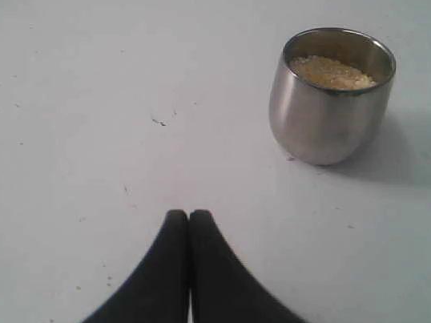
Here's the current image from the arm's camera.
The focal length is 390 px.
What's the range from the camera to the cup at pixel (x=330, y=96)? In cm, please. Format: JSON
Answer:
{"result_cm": 22.2}
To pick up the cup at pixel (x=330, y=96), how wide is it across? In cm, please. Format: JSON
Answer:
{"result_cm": 6.8}
